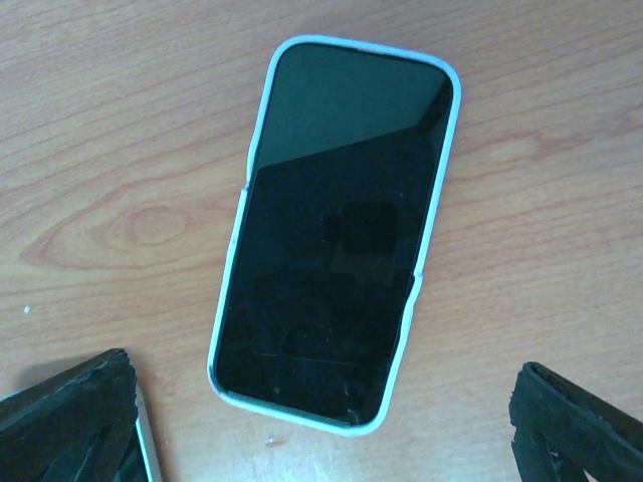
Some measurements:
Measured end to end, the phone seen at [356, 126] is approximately 15.2 centimeters.
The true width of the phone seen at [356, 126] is 7.6 centimeters.
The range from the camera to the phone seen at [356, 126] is 15.2 centimeters.
